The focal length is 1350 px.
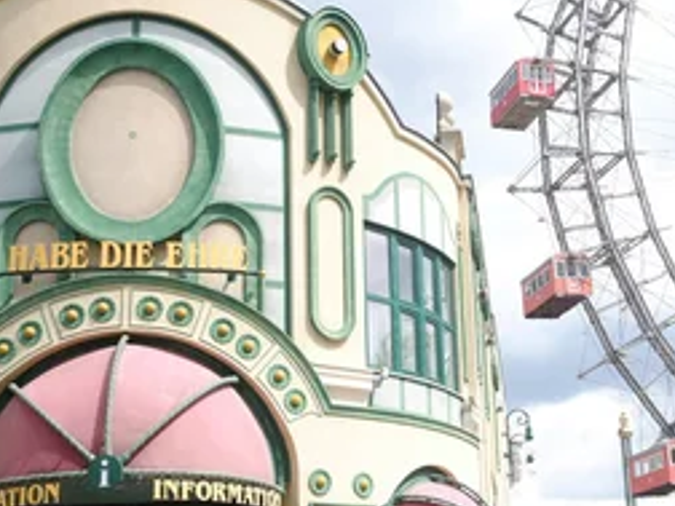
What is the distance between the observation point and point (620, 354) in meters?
48.0

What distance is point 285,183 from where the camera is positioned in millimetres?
19385

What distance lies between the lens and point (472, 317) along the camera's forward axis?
22.3m

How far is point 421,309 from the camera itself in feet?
67.3

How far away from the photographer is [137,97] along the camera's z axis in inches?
764

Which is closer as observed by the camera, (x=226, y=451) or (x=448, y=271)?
(x=226, y=451)

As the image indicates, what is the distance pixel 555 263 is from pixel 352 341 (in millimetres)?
28871

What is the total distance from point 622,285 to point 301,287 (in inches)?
1132

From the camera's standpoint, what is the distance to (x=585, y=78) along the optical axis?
4592 cm

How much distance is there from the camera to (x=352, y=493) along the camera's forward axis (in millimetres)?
18095

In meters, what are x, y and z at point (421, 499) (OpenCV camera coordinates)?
(1.15, 3.36, 18.42)

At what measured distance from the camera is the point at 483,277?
25.6 meters

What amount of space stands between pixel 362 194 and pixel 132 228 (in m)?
3.37

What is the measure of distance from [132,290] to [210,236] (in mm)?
1414

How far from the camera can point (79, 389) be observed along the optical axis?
56.2 ft

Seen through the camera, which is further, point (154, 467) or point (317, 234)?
point (317, 234)

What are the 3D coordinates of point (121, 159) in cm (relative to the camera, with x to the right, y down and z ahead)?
(-292, -129, 1905)

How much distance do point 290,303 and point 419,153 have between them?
373 cm

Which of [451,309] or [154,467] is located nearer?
[154,467]

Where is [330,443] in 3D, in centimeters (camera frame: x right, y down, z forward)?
(-8, 254, 1821)

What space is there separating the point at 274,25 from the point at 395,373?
17.6ft
